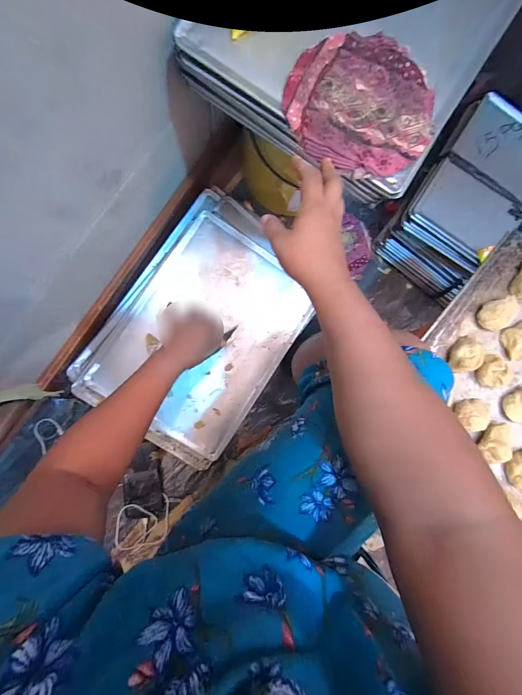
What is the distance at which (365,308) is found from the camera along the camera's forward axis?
27.4cm

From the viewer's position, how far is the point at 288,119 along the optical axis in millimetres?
360

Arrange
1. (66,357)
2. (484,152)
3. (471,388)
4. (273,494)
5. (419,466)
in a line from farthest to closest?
(484,152) > (66,357) > (471,388) > (273,494) > (419,466)

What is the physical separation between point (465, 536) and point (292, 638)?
13.2 centimetres

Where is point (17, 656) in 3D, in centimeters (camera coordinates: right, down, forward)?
(-10.5, 13.3, 13.1)

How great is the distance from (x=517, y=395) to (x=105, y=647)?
0.578 metres

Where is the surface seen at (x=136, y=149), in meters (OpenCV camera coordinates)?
(-0.186, -0.297, 0.459)

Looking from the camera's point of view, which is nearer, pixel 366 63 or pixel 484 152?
pixel 366 63

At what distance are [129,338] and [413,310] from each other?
730mm

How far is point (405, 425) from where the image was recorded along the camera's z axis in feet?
0.768

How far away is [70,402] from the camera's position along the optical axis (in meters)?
0.705

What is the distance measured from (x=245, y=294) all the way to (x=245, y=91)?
377 mm

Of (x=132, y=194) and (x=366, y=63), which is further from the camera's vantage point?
(x=132, y=194)

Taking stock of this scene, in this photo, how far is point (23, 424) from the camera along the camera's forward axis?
0.692 meters

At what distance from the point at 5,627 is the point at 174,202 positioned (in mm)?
679

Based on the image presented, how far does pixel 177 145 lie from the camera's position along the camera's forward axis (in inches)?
21.46

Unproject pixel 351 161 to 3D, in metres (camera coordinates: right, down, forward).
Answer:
(0.107, -0.221, 0.363)

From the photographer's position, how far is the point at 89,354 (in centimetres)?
64.8

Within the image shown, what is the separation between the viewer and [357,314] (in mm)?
269

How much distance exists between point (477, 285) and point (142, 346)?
2.063 ft

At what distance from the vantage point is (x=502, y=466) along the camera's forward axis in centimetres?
47.9

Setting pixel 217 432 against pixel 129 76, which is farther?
pixel 217 432

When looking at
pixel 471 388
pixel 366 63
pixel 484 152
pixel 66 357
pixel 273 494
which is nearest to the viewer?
pixel 273 494
